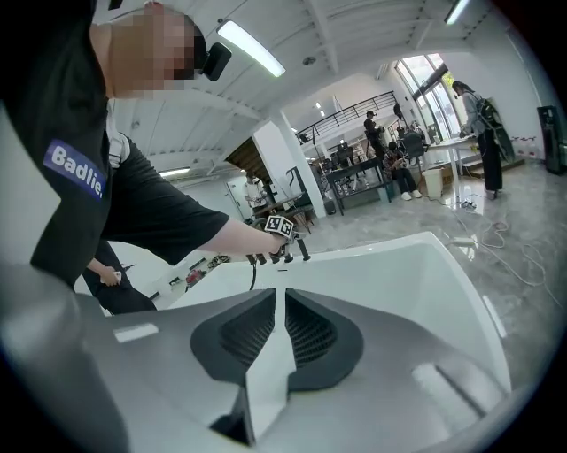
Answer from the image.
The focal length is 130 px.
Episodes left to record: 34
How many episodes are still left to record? 34 episodes
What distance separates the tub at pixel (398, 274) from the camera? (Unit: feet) 1.2 feet.
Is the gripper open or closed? The gripper is open, with a gap between its two jaws.
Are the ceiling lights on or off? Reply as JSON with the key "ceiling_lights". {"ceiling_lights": "on"}
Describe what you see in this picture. A gripper with dark ribbed pads points at a white tub while a person in a black T-shirt reaches over it, with several other people and desks in a bright, high-ceilinged room behind.
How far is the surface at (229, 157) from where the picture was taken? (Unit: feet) 12.9 feet.
